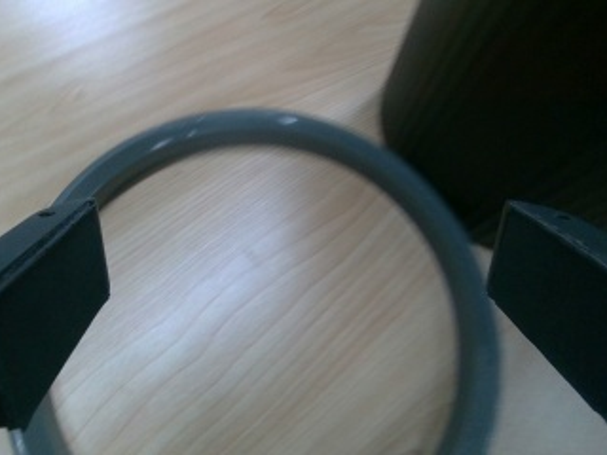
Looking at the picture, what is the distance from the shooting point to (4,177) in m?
0.23

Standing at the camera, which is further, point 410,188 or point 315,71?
point 315,71

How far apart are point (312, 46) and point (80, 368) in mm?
274

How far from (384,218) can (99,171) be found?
0.575 ft

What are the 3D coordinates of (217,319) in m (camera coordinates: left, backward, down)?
(0.047, -0.221, 0.050)

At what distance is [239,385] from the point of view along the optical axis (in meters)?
0.21

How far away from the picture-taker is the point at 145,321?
21.3cm

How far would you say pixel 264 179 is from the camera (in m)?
0.26

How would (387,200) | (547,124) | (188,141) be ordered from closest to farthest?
(547,124)
(188,141)
(387,200)

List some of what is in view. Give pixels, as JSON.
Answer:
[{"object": "ring", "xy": [348, 152]}]

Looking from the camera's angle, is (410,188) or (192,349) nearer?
(192,349)

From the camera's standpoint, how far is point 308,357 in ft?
0.73

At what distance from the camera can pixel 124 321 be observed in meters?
0.21

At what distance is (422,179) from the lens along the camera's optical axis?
26.3 centimetres

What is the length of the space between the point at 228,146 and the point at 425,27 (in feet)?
0.44

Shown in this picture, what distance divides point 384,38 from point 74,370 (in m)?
0.32

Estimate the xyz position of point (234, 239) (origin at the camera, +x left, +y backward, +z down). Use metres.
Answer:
(0.041, -0.242, 0.007)

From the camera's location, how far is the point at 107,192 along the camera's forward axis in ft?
0.77
